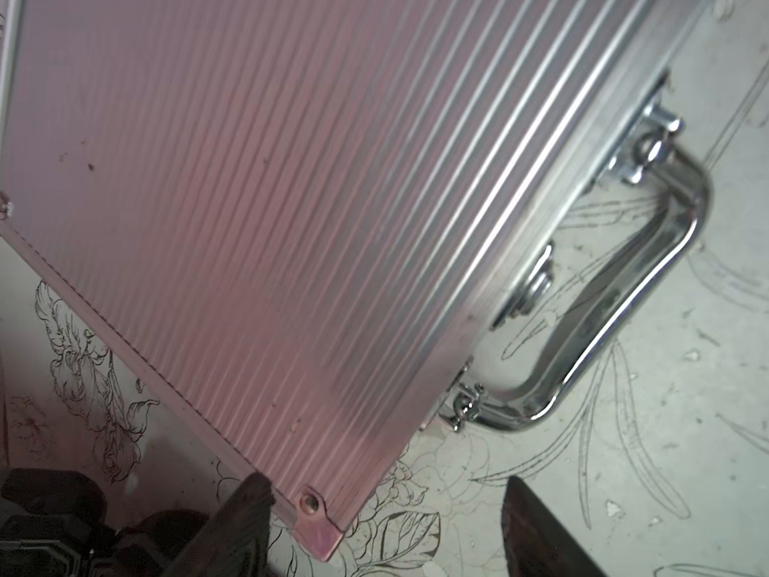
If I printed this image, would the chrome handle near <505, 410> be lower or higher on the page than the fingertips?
higher

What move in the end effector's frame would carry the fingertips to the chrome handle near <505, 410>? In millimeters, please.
50 millimetres right, then 28 millimetres down, then 56 millimetres forward

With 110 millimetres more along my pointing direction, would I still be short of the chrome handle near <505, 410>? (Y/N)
N

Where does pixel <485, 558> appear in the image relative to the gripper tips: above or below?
below

